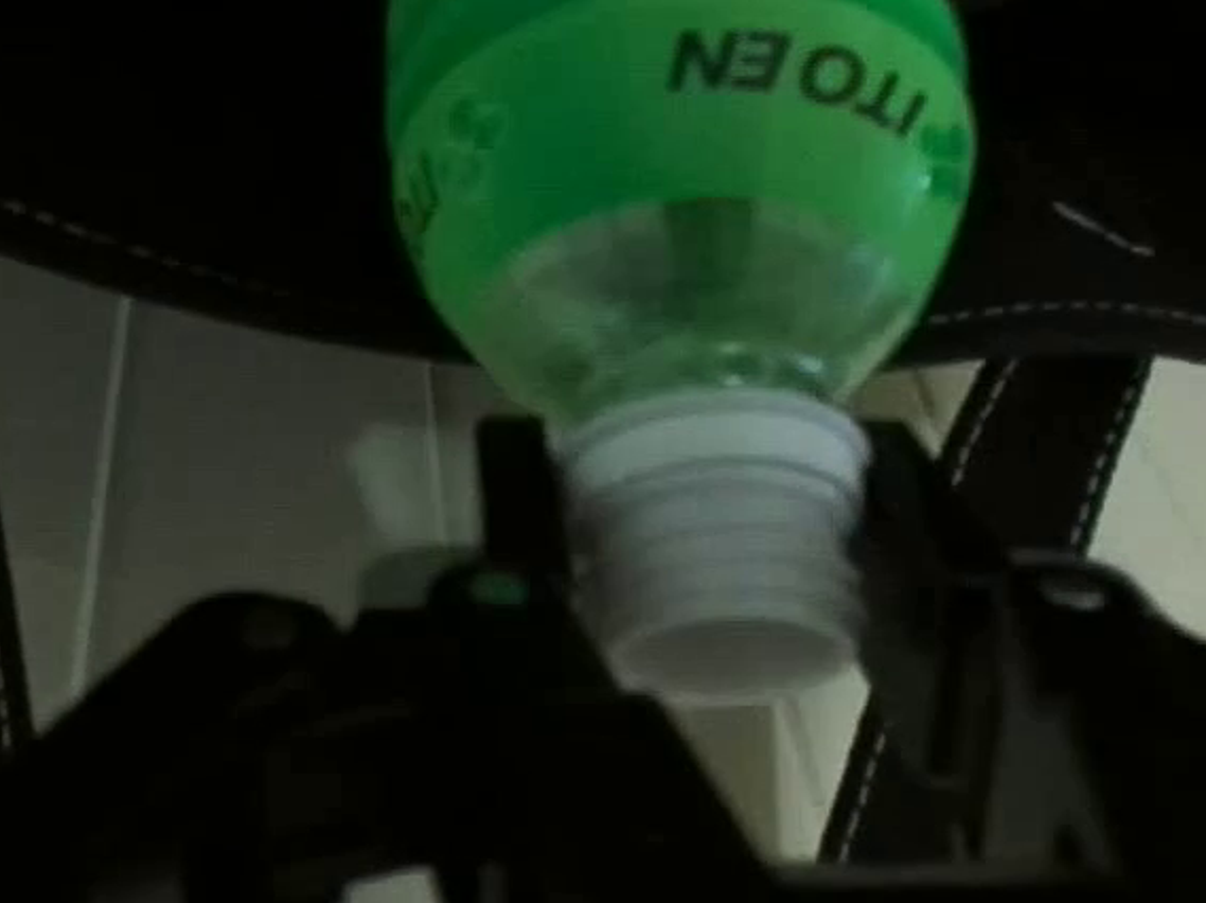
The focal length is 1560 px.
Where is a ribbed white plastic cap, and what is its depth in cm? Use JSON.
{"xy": [706, 473], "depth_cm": 14.7}
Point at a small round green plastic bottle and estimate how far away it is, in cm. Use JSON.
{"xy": [679, 60], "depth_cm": 15.3}
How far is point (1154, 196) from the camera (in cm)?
29.8
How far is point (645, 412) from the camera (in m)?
0.15
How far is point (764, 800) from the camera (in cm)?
34.7
